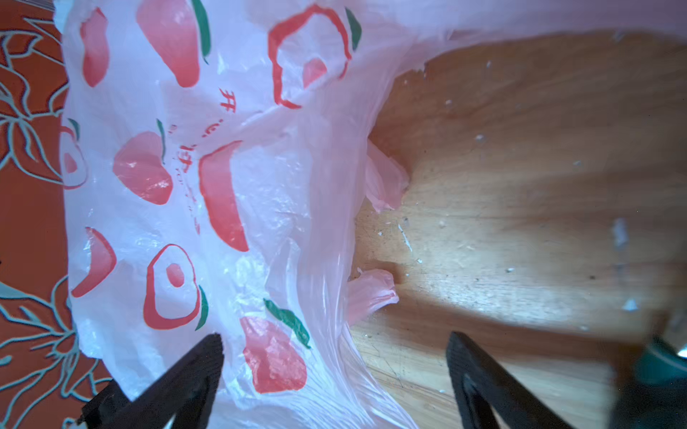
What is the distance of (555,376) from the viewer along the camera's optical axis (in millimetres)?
135

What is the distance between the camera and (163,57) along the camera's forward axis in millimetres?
140

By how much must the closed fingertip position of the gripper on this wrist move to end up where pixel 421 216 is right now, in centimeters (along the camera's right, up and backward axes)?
(5.9, 4.6, -7.2)

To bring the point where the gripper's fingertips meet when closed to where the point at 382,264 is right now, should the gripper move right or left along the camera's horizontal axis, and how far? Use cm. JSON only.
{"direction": "right", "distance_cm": 3.6}

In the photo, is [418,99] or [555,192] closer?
[555,192]

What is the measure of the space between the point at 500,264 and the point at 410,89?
116 millimetres

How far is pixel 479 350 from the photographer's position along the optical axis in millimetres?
81

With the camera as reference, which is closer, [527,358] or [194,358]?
[194,358]

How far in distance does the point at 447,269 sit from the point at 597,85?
0.374 ft

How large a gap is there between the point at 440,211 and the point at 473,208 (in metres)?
0.019

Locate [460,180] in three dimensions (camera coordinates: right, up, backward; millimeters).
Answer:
(77, 17, -150)

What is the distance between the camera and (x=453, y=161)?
0.495 feet

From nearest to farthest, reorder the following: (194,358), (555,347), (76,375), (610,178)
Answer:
(194,358)
(610,178)
(555,347)
(76,375)

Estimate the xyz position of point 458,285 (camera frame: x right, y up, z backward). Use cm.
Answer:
(8.1, -4.7, -15.9)

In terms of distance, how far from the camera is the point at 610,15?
105 mm

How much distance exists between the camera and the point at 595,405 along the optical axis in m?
0.127

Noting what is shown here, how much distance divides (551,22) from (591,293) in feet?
0.416

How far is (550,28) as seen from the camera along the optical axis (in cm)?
11.7

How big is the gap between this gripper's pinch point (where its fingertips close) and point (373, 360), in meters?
0.141

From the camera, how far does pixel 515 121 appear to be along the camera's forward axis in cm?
13.0

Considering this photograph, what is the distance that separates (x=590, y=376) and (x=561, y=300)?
38mm

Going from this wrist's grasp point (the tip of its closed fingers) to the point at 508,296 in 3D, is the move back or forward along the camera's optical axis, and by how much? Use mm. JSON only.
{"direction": "forward", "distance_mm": 48}

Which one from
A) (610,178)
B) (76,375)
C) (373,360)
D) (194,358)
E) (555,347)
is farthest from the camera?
(76,375)

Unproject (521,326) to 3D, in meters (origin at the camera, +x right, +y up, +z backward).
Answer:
(0.109, -0.064, -0.141)

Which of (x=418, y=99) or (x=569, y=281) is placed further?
(x=418, y=99)

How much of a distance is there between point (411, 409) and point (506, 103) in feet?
0.718

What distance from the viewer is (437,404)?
0.181 meters
